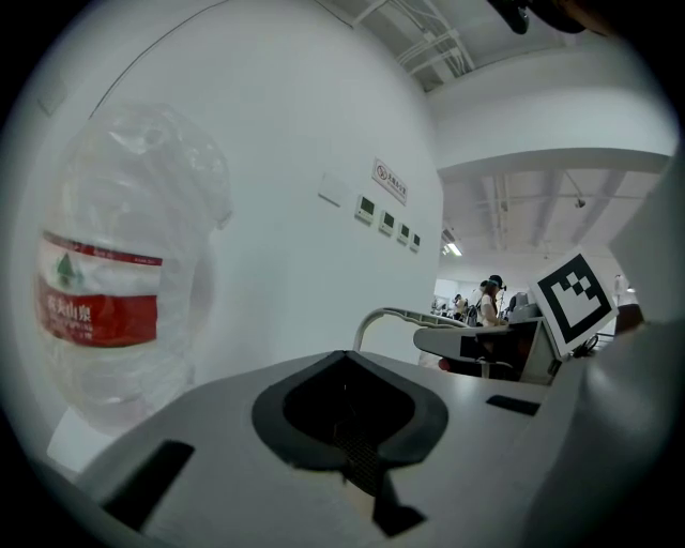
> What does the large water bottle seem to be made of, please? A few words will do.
Clear, thin plastic
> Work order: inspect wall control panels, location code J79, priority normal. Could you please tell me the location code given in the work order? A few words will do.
Location code J79
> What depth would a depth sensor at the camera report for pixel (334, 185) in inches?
It's about 19.6 inches away.
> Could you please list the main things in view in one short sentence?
There is a large labelled water bottle, a white wall with a sign and small control panels, a black-and-white marker, and people in the background.
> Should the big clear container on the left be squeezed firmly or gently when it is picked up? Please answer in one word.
Gently
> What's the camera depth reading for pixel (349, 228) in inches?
Looks like 21.6 inches.
